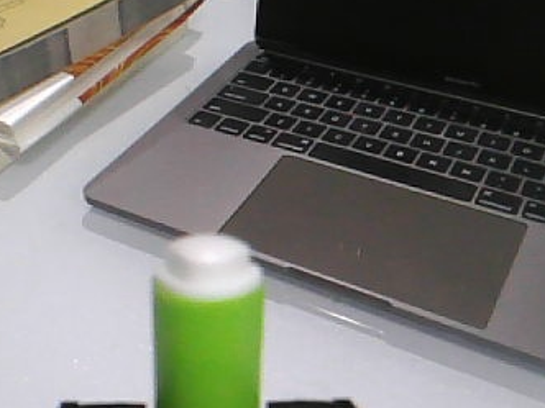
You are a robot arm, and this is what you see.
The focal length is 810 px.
How far apart are the point at (311, 228) and the point at (355, 321) in real space, point to point (inches)? Tell me briefly.
I'd say 2.4 inches.

What's the depth of the point at (467, 348) in this frame (inches)? Tell me briefly.
Estimated at 14.6 inches.

Estimate the camera's range to the point at (150, 210). (Unit: inches) Tell me briefly.
Estimated at 16.7 inches.

